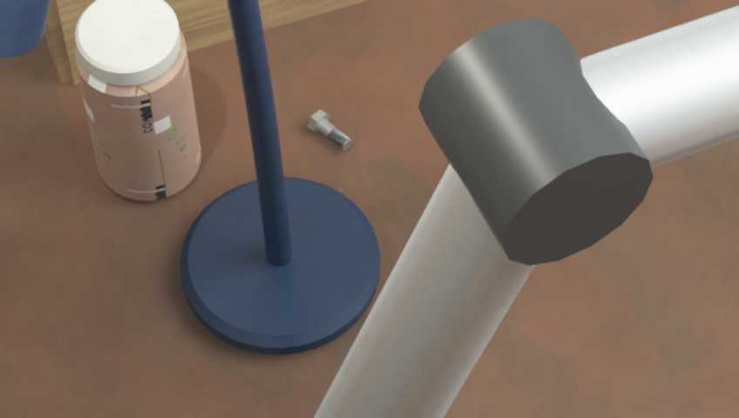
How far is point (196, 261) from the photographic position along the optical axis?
50.15 inches

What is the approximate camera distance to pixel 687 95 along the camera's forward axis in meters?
0.90

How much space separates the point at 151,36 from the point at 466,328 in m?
0.35

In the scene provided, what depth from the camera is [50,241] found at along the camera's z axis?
130.4 cm

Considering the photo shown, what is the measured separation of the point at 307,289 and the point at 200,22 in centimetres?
19.1

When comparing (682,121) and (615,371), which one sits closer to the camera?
(682,121)

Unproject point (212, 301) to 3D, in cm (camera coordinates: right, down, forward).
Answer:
(-8.6, 5.1, 126.0)

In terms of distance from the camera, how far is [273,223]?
123.3 cm

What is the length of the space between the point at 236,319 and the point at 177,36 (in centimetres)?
15.8

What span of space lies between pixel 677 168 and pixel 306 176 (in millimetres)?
213

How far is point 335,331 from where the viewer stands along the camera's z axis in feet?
4.11

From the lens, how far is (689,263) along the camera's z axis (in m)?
1.29

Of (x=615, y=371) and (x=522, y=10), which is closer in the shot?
(x=615, y=371)

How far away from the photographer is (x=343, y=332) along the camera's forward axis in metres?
1.26

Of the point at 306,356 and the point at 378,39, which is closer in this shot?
the point at 306,356

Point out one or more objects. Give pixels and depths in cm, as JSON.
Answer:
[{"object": "jar", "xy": [138, 97], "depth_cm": 122.7}]

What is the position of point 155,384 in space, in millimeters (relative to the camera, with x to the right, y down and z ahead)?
(-116, 95, 1253)

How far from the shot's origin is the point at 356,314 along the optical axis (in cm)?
125.9
